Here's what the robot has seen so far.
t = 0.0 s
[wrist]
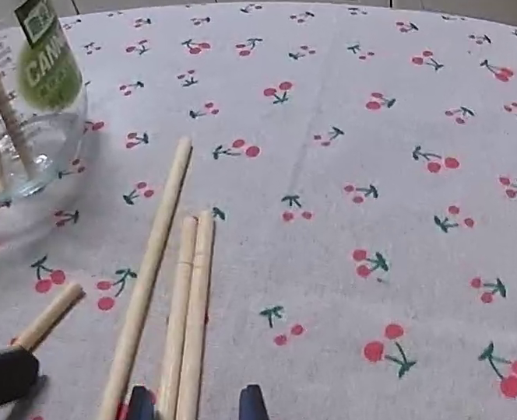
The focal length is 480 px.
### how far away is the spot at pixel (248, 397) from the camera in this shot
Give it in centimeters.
about 11.3 centimeters

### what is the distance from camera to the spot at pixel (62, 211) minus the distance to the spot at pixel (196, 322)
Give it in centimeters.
about 4.2 centimeters

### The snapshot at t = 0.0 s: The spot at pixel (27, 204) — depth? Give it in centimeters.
about 19.0 centimeters

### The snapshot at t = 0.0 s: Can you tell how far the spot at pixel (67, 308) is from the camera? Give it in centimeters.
about 15.1 centimeters

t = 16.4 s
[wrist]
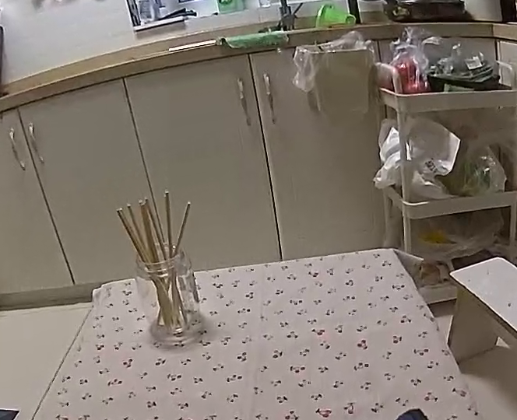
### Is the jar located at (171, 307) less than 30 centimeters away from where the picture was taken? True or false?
false

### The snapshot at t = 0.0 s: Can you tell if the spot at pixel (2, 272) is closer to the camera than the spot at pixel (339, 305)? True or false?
false

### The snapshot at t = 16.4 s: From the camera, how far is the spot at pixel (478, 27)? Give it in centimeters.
about 125.7 centimeters

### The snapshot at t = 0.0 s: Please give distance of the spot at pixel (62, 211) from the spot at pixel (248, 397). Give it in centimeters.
about 11.5 centimeters

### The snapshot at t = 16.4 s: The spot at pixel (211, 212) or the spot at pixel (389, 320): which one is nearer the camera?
the spot at pixel (389, 320)

